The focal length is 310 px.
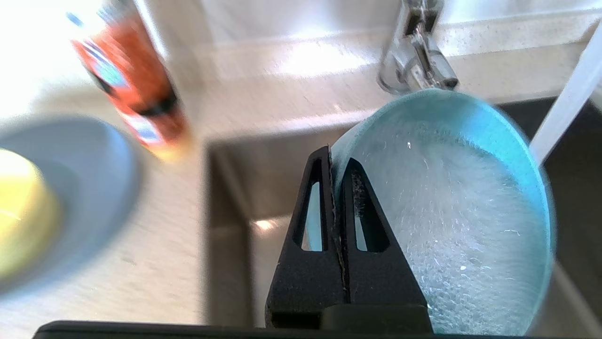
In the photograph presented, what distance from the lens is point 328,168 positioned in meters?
0.115

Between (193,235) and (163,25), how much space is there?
0.824 feet

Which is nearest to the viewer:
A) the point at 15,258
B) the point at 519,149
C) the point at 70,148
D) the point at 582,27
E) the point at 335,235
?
the point at 335,235

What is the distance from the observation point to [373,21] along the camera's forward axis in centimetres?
38.5

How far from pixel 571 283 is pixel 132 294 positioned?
550 millimetres

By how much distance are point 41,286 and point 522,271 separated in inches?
13.15

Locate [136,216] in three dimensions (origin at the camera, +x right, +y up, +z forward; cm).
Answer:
(-15.7, -4.1, 29.1)

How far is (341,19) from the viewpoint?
377 millimetres

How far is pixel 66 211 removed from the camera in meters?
0.279

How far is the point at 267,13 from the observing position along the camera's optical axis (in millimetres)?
361

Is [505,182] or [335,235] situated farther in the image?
[505,182]

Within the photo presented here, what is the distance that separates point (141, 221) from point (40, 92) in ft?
0.903

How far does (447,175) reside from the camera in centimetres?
16.3

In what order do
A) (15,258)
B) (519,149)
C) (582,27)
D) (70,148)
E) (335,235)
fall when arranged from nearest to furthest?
(335,235), (519,149), (15,258), (70,148), (582,27)

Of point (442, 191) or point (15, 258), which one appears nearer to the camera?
point (442, 191)

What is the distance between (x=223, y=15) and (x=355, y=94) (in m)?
0.189

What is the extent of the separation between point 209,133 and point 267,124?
7.0 centimetres

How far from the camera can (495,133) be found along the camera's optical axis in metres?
0.147

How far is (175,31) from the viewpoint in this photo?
36.3cm

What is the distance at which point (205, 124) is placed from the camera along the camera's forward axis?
36.9cm

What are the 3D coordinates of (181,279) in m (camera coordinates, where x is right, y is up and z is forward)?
(-0.100, -0.090, 0.257)

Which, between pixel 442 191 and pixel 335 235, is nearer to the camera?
pixel 335 235

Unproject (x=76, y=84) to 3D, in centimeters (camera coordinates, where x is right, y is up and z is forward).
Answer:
(-29.9, 12.0, 40.4)
